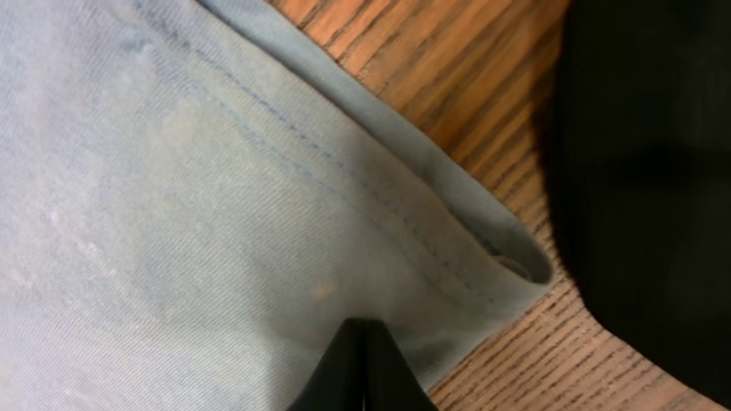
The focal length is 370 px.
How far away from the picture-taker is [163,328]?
0.347 ft

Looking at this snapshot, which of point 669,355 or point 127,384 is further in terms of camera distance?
point 127,384

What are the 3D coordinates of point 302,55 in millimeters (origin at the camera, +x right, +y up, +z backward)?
(-14, 35, -88)

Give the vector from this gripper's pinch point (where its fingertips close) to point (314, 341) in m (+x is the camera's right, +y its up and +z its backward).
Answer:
(-0.013, -0.003, -0.006)

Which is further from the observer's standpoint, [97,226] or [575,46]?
[97,226]

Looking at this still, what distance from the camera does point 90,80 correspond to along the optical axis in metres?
0.092

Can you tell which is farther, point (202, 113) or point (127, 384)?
point (127, 384)

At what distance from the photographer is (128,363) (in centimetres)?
11.1

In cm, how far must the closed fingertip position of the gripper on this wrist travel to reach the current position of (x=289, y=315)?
2.0

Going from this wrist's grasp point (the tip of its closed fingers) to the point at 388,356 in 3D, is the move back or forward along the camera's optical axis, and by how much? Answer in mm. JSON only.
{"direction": "back", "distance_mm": 24}

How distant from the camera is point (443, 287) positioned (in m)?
0.092

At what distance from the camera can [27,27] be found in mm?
92

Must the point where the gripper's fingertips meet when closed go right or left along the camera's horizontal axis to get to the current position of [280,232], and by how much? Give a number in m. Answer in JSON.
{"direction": "left", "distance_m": 0.021}

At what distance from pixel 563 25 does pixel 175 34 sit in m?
0.090

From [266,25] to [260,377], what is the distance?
9.4cm

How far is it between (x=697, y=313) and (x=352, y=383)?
3.08 inches

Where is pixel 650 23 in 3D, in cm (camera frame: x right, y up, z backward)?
(5.6, 3.5, -7.2)

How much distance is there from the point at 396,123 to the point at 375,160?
0.010 m

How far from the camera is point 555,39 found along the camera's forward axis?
8.2cm

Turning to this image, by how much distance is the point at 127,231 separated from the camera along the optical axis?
0.330 feet

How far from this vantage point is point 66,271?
10.6cm

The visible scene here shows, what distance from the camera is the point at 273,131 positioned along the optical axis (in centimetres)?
9.1

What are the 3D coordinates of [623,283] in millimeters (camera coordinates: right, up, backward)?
(60, -18, -85)

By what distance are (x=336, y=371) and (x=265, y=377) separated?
0.164 feet
